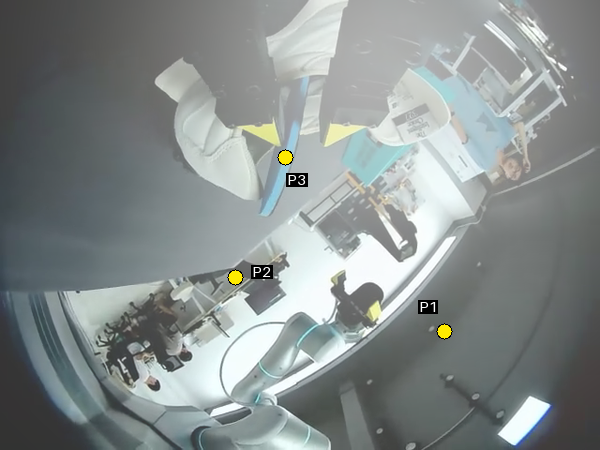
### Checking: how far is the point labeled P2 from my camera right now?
Estimated at 8.9 feet.

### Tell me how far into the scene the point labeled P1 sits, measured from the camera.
6.9 feet.

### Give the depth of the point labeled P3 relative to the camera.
That's 0.4 feet.

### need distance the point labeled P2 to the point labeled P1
About 11.0 feet apart.

